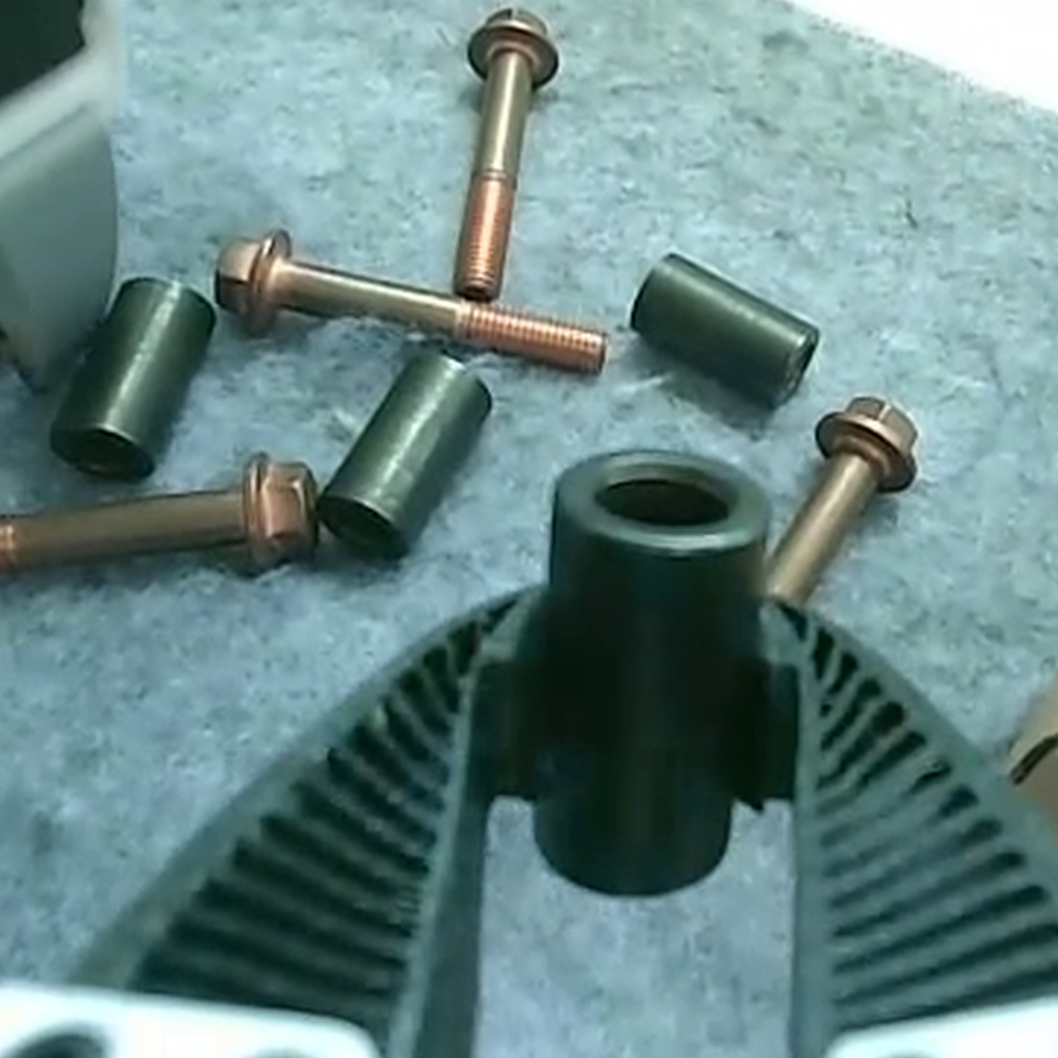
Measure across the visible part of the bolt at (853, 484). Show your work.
Actual span ≈ 3.6 cm
Edge pixels: (819, 581), (883, 402)
Span in pixels = √((883 − 819)² + (581 − 402)²) = 190 px
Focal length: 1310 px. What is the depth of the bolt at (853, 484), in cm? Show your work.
Depth = focal length × actual span / span in pixels = 1310 × 3.6 / 190 = 24.8 cm
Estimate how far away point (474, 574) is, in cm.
23.3
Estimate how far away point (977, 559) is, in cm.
24.8
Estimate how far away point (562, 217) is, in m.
0.288
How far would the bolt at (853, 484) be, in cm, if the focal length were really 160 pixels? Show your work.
Depth = focal length × actual span / span in pixels = 160 × 3.6 / 190 = 3.0 cm
